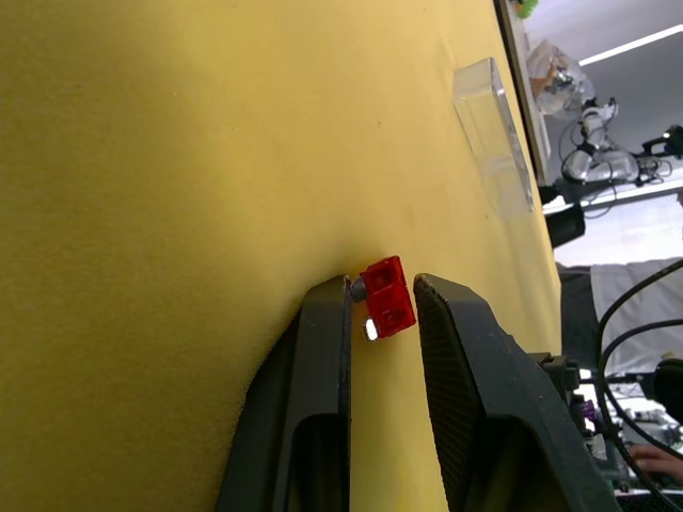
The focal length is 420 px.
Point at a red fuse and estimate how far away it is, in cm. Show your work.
Pixel: (386, 296)
Endpoints: (377, 261), (396, 332)
Span in pixels = sqrt((396 - 377)**2 + (332 - 261)**2) = 73 px
Physical span ~ 1.7 cm
Distance from the camera = focal length * physical span / span in pixels = 420 * 1.7 / 73 = 9.8 cm
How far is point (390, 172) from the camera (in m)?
0.136
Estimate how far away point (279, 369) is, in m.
0.069
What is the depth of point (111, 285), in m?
0.058
